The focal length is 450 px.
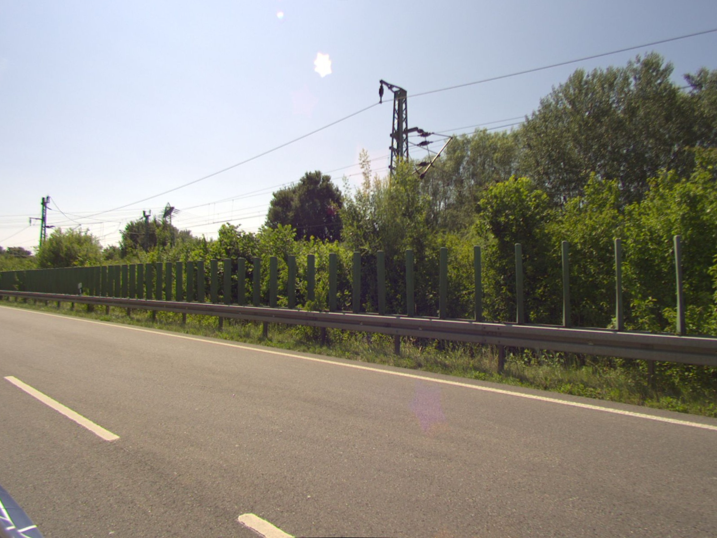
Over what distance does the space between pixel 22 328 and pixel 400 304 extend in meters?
11.1

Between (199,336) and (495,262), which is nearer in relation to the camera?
(495,262)

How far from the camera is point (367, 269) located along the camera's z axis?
39.5 feet

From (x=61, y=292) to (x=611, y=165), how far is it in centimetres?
3925

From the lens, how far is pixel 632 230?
884 cm

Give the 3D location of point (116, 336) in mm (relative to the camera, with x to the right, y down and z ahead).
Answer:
(-5851, 1602, 10661)

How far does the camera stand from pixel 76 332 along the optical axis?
39.1ft

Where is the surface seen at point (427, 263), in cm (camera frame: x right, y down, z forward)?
(171, -12, 1109)

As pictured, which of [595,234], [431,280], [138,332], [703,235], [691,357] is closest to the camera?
[691,357]

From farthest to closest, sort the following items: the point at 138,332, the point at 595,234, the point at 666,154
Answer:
1. the point at 666,154
2. the point at 138,332
3. the point at 595,234

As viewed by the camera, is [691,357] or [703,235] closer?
[691,357]

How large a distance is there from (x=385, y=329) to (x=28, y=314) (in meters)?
17.6

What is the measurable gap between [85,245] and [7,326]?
60.0 ft

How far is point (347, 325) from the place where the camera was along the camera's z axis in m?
8.73

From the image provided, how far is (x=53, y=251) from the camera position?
29.9 m

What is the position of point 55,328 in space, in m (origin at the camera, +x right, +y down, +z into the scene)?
(-8.91, 1.71, 12.89)

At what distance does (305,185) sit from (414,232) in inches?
1820

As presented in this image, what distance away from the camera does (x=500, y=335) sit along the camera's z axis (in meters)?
6.85

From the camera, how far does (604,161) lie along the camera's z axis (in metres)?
38.9

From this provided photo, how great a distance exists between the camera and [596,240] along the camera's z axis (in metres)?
9.28

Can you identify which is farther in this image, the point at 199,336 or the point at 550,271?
the point at 199,336

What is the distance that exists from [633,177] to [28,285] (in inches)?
1671

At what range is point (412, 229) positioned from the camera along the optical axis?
12.1 meters
